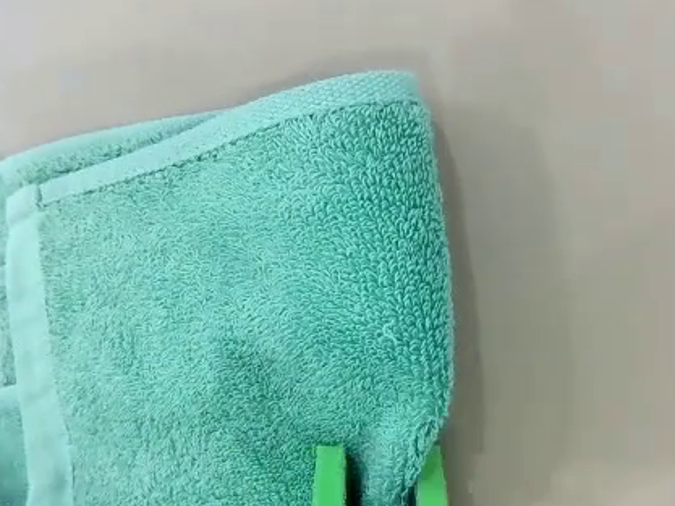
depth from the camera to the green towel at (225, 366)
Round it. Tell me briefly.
0.15 meters, roughly.
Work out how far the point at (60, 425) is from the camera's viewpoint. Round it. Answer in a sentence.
The camera is 0.16 meters from the point at (60, 425).
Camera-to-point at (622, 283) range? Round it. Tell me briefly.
0.14 meters.
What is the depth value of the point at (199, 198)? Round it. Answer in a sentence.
Its depth is about 0.15 meters.
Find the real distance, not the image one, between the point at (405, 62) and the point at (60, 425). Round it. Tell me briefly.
Around 0.15 meters.
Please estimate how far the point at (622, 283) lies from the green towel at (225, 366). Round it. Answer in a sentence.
That's roughly 0.10 meters.
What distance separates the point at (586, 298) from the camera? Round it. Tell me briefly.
Approximately 0.14 meters.
